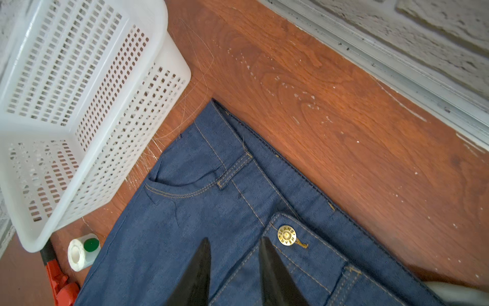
Under the rule 'ignore the white tape roll unless it is the farther of it and the brass button seen at (286,234) from the lens', is the white tape roll ignored?
no

If the photo were rotated 360 degrees, which side would the white basket seen at (95,74) end up on, left or right?
left

Counting the white tape roll and the brass button seen at (286,234), how many lie further left in the image than the brass button seen at (286,234): none or one?
one

Which side of the brass button seen at (286,234) needs a block so the white tape roll can't slide sideways into it, left or right, from the camera's view?
left

Moving straight from the camera at a steady speed, which of the brass button seen at (286,234) or the white tape roll would be reached later?
the white tape roll

If a hook dragged the white basket seen at (95,74) horizontally until it lined up with the picture's centre, would it move left or right?
right

